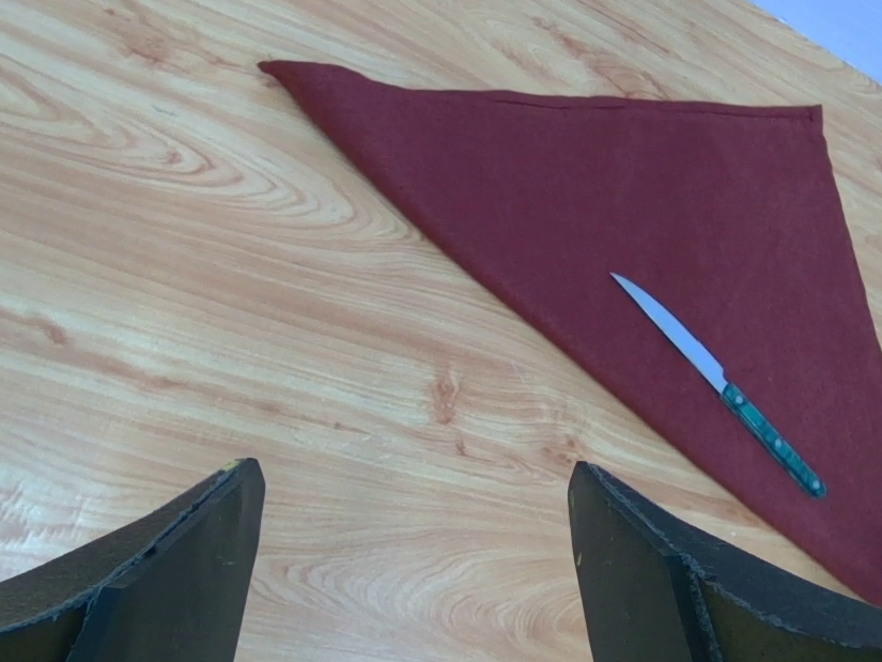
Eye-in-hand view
In this picture, the cloth @ (562, 189) is left of the gripper or right?
right
Test item: indicate whether the knife @ (691, 348) is located left or right of the gripper.
right
The gripper must shift which way to line up with the teal-green handle @ (733, 396), left or right?
right
Please tell me the depth of the cloth @ (562, 189) as seen from the camera.
about 47.3 cm
